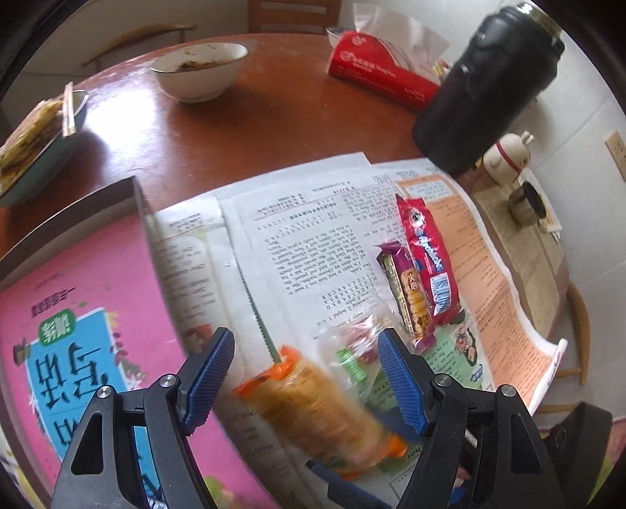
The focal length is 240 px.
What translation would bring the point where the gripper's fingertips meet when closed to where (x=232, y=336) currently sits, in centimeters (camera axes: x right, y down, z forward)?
(-3.8, -0.1, -1.7)

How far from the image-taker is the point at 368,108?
27.5 centimetres

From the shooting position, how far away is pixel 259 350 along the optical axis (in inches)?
5.66

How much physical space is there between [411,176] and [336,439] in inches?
9.98

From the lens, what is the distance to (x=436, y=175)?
0.253 metres

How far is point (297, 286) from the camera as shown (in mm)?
165

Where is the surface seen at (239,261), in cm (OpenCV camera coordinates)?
(-4.7, -0.4, 16.1)

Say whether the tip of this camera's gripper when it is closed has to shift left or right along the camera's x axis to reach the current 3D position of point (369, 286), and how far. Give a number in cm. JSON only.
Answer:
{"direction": "right", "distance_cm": 4.6}

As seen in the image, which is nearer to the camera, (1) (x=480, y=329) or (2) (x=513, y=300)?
(1) (x=480, y=329)

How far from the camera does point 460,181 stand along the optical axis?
26.9cm

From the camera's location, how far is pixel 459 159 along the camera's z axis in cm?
24.0

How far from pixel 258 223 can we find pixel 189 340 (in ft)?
0.315

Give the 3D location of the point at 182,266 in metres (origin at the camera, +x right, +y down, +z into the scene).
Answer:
(-0.086, -0.001, 0.150)

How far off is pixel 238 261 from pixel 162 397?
111 mm

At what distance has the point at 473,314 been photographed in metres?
0.190

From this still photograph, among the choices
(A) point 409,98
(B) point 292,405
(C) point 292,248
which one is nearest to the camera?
(B) point 292,405

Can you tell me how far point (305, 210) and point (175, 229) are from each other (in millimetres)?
101

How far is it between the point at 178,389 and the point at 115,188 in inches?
5.47

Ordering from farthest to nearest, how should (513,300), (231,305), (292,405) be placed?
(513,300), (231,305), (292,405)

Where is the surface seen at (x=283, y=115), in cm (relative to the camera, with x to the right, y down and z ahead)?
(-2.8, -16.9, 23.0)

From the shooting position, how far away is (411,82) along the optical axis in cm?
26.4

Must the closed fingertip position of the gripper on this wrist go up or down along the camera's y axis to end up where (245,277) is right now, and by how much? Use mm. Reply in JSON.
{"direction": "up", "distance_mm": 28}

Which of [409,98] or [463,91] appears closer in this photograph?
[463,91]

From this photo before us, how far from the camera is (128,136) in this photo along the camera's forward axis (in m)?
0.179

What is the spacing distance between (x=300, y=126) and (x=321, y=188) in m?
0.091

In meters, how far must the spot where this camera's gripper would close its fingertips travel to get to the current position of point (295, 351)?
0.025

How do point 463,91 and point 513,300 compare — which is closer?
point 463,91
